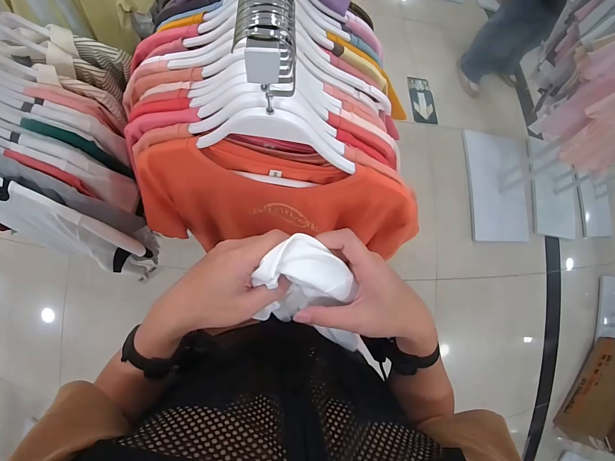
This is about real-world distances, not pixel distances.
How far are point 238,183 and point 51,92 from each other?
13.28 inches

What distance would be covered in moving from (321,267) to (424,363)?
0.191 m

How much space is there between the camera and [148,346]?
0.314 metres

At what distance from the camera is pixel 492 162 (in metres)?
1.619

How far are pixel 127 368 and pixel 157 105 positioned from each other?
13.03 inches

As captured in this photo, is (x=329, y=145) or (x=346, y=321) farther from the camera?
(x=329, y=145)

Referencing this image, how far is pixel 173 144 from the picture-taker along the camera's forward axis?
39.6 centimetres

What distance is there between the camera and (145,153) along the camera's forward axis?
0.419 metres

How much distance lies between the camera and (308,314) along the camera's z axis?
1.064 ft

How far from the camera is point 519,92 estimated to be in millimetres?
1716

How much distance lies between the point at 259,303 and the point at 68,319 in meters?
1.357

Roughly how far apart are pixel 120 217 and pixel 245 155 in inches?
10.46

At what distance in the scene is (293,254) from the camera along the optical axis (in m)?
0.313

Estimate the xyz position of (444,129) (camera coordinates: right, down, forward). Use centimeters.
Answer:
(73.3, -49.6, 165.4)

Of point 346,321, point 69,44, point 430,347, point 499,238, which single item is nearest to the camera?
point 346,321

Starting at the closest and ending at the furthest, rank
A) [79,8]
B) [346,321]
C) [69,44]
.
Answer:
[346,321] → [69,44] → [79,8]

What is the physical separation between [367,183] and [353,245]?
11.9cm

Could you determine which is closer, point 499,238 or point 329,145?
point 329,145

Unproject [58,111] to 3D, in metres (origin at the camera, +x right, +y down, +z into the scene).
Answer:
(-0.373, -0.174, 0.398)

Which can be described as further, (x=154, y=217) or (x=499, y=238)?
(x=499, y=238)

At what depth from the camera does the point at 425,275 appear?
1.563 m

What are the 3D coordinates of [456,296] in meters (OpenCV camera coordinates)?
(0.727, 0.333, 1.535)

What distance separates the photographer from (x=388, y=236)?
531 millimetres
